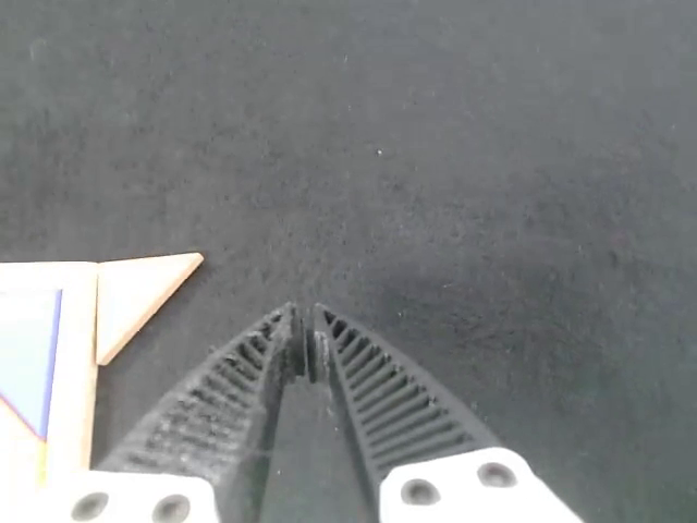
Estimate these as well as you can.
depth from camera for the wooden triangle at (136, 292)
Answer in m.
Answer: Estimated at 0.172 m.
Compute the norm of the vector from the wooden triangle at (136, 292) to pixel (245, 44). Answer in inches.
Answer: Roughly 4.5 in.
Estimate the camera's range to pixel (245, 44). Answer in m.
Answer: It's roughly 0.212 m from the lens.
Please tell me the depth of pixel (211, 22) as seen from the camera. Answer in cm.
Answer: Depth: 21.4 cm.
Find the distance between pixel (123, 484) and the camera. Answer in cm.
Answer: 7.4 cm, roughly.
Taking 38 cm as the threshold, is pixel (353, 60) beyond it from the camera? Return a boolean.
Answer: False
